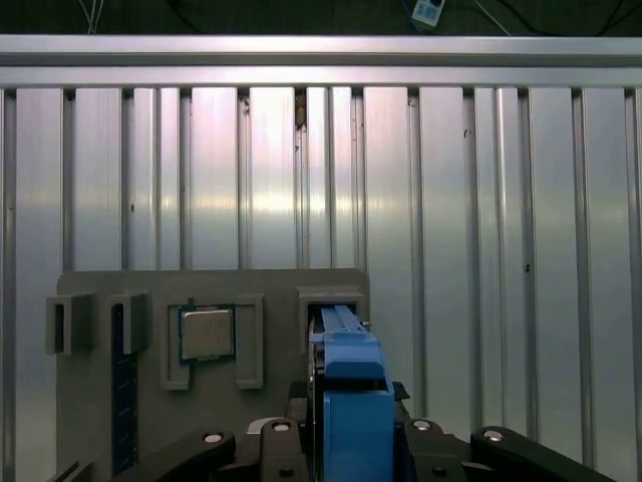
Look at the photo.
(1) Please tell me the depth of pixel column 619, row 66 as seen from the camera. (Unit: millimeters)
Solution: 287 millimeters.
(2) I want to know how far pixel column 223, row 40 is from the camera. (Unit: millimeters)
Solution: 278 millimeters.
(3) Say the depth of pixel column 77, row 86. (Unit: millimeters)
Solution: 274 millimeters.
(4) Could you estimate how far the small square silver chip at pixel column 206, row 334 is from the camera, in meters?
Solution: 0.255 meters.
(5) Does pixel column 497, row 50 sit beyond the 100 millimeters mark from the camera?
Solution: Yes.
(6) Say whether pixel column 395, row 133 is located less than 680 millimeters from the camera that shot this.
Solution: Yes.
